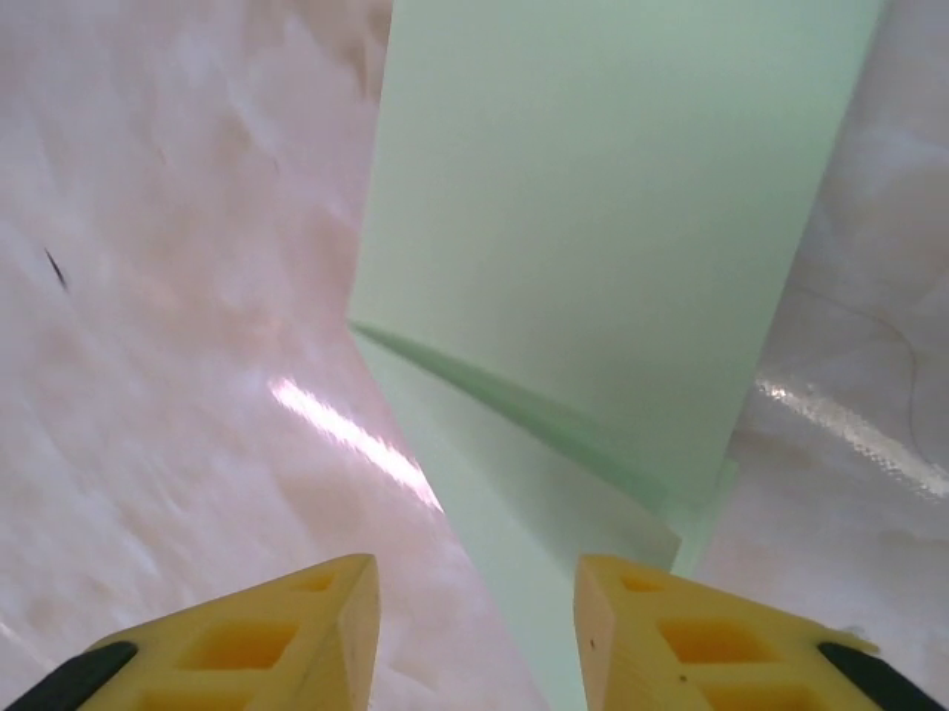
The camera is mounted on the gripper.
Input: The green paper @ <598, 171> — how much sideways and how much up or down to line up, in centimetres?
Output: right 2.6 and up 5.5
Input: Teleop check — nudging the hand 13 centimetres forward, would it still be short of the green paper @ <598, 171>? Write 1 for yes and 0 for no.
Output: 0
